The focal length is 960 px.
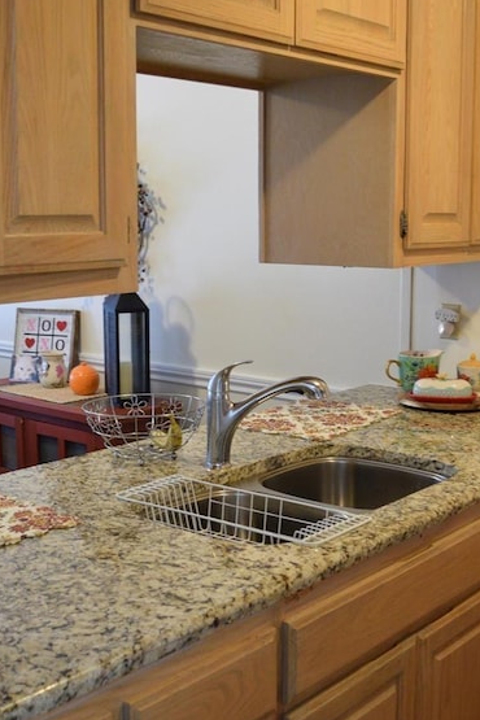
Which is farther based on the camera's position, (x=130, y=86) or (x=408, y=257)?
(x=408, y=257)

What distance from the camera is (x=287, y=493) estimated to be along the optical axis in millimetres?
2335

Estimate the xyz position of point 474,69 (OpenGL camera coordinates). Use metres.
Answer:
(0.67, 0.83, -2.74)

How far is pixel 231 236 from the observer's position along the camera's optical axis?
146 inches

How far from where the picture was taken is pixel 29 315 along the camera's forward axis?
4.39 m

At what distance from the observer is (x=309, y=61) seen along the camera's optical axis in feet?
7.17

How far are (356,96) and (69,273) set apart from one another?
119 centimetres

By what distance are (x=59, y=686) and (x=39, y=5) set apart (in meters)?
1.06

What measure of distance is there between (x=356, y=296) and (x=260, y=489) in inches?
53.7

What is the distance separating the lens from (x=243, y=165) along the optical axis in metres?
3.63

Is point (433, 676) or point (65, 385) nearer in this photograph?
point (433, 676)

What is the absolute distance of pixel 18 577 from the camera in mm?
1550

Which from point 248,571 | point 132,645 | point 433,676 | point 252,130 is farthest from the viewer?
point 252,130

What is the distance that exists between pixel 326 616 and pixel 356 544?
0.48 feet

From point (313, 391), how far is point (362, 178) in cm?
74

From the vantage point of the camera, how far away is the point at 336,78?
2587mm

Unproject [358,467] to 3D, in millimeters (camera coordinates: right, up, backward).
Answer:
(299, -271, -2424)

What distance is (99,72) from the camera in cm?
167

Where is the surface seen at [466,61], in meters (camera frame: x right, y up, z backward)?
(0.64, 0.84, -2.71)

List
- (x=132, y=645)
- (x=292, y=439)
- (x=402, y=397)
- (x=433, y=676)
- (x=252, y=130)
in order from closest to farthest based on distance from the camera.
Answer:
1. (x=132, y=645)
2. (x=433, y=676)
3. (x=292, y=439)
4. (x=402, y=397)
5. (x=252, y=130)

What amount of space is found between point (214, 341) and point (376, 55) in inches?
65.5

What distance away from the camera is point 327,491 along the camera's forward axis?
242 cm

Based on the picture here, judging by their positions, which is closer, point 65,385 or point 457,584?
point 457,584
